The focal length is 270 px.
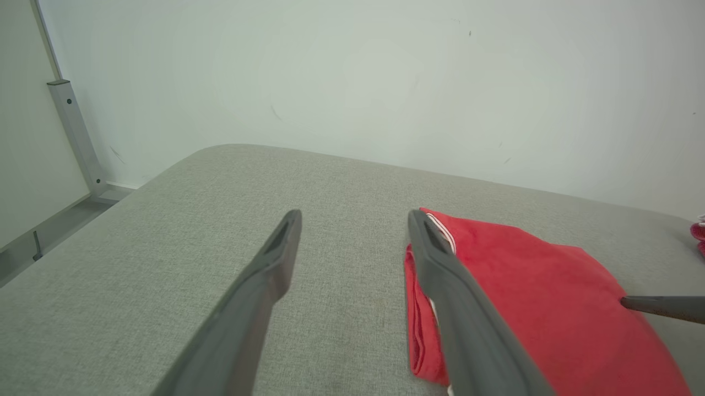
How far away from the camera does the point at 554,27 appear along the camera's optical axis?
1.613ft

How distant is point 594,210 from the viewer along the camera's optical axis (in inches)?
16.48

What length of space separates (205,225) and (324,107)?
40.2 cm

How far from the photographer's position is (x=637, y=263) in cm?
30.1

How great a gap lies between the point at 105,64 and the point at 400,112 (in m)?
0.688

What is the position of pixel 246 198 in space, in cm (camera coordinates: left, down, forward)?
(12.5, 1.1, 32.6)

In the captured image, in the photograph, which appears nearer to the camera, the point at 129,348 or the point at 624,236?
the point at 129,348

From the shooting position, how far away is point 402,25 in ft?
1.688

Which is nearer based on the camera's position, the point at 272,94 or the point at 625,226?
the point at 625,226

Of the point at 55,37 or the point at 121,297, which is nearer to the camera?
the point at 121,297

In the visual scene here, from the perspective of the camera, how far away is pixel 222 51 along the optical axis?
1.853ft

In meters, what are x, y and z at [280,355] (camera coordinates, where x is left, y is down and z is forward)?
(0.047, 0.115, 0.182)

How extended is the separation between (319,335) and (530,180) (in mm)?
652

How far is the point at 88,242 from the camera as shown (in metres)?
0.252

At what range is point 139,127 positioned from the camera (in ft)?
2.171

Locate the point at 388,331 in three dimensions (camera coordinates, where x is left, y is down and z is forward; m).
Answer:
(-0.030, 0.108, 0.200)

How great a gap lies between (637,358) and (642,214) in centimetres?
38.7

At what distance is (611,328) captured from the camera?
0.203 meters

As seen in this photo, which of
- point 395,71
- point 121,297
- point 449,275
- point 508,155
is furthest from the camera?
point 508,155

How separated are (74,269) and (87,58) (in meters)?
0.644

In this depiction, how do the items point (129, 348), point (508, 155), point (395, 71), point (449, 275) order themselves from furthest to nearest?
point (508, 155), point (395, 71), point (129, 348), point (449, 275)

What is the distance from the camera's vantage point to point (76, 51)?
1.924 ft

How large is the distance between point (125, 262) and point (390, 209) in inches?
10.63
